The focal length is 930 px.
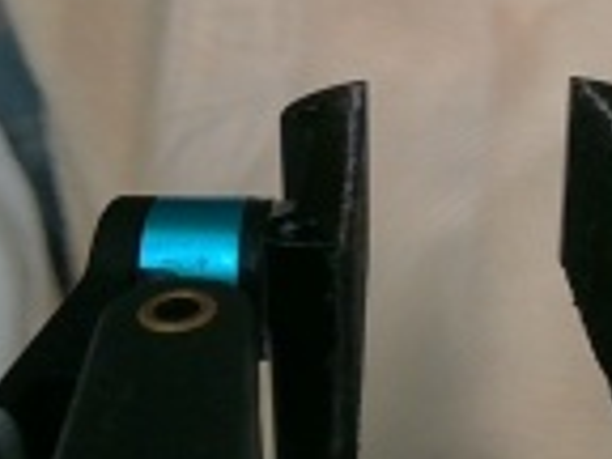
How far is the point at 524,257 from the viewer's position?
232 millimetres

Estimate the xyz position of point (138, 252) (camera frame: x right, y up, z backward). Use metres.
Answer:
(-0.014, -0.002, -0.079)

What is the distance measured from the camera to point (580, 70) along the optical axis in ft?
0.89

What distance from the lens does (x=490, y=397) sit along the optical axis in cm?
21.0

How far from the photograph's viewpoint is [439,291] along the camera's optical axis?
0.23 metres

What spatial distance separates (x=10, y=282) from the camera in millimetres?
303

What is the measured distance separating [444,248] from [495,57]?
7.5 centimetres

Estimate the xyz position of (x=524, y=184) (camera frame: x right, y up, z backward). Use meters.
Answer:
(0.059, 0.012, -0.246)

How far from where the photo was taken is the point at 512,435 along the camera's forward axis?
0.20 meters

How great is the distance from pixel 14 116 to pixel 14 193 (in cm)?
5.6

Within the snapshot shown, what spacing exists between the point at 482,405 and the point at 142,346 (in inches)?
6.08

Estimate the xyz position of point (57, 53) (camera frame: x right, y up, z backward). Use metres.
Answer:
(-0.074, 0.054, -0.280)

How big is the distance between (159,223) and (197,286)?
0.037 feet

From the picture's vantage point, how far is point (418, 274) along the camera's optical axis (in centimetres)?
23.0

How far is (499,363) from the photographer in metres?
0.21

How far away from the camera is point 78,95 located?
0.27 meters
